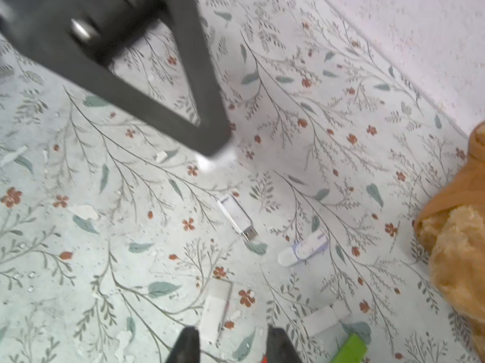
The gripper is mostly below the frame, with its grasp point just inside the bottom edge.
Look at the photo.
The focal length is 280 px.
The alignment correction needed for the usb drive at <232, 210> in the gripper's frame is 0.1 inches left and 2.9 inches down.
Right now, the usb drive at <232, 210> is 8.8 inches from the gripper tips.
